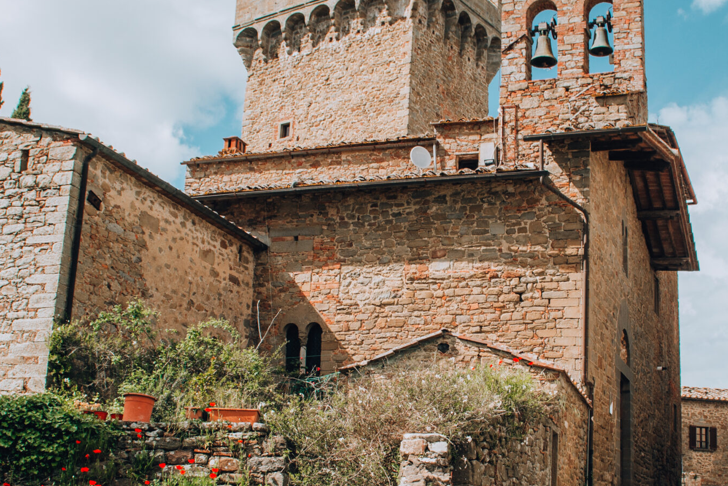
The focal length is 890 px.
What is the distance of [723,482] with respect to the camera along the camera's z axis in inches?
1015

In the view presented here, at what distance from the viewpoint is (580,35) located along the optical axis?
15.3m

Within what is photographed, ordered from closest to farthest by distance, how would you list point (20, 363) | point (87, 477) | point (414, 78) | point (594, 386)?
point (87, 477), point (20, 363), point (594, 386), point (414, 78)

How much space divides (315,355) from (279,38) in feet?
50.7

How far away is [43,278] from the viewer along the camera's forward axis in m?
11.2

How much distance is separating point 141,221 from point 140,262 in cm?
59

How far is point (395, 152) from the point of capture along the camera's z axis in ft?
61.6

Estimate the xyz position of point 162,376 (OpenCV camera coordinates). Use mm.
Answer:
(-2461, 1639, 11046)

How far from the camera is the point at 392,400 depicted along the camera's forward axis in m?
8.53

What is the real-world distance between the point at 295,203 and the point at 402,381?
23.3ft

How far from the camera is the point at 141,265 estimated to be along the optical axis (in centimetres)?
1260

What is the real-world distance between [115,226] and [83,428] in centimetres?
439

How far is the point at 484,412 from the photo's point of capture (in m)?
8.60

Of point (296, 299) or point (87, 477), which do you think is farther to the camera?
point (296, 299)

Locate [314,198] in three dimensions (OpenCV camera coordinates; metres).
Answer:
(-0.83, -0.76, 15.32)

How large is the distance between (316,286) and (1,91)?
1370 cm

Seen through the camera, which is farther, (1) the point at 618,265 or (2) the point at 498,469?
(1) the point at 618,265

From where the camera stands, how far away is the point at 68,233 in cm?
1140

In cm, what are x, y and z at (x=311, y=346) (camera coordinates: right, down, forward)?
(-86, 171, 1476)

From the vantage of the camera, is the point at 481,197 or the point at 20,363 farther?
the point at 481,197

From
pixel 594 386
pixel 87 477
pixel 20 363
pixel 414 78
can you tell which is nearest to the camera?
pixel 87 477

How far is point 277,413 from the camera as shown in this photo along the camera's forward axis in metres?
8.58

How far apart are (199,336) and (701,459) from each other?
19.6 metres
